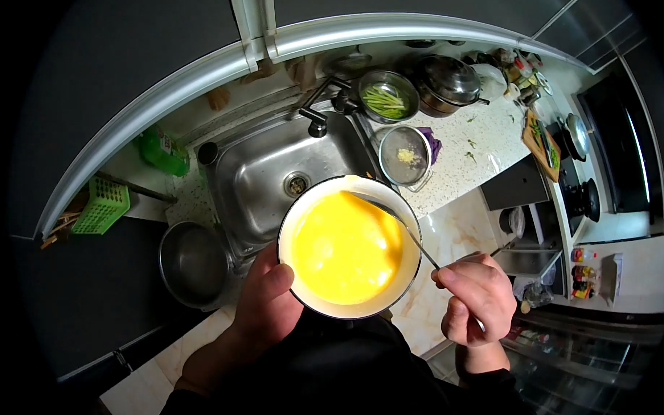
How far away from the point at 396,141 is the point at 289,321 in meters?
0.667

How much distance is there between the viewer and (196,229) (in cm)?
63.4

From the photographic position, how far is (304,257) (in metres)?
0.192

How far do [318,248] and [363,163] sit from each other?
629 mm

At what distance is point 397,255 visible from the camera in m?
0.200

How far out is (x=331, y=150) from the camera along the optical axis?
896 millimetres

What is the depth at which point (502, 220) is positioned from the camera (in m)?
1.468

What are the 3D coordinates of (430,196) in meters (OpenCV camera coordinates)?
(0.341, -0.036, 0.729)

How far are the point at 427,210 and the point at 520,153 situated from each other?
67.9cm

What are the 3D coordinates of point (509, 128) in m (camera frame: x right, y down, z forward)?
(0.902, -0.404, 0.824)

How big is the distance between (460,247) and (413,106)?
121.6 cm

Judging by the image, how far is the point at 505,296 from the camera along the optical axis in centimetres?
13.3

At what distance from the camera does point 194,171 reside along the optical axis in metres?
0.663

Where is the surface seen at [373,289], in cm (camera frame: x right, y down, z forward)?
(3.6, 7.5, 19.2)

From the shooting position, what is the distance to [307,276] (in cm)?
18.9

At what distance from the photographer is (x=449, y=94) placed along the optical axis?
0.622 meters
